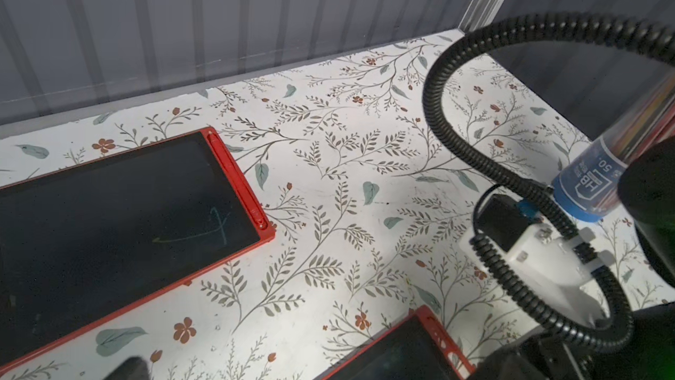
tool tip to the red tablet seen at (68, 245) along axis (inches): 7
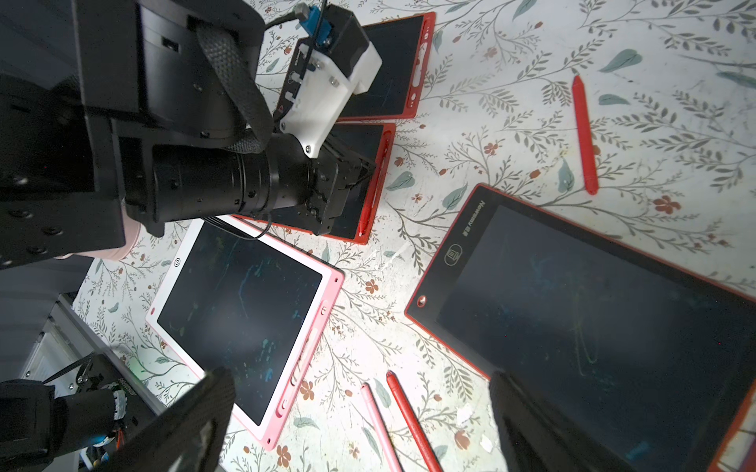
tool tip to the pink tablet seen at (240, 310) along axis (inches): 8
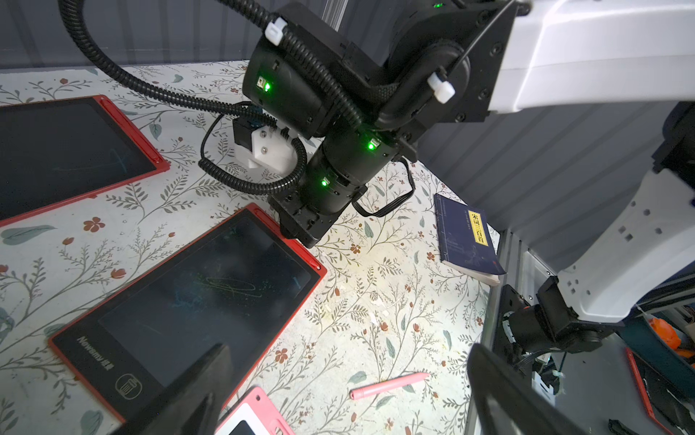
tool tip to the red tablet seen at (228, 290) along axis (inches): 6
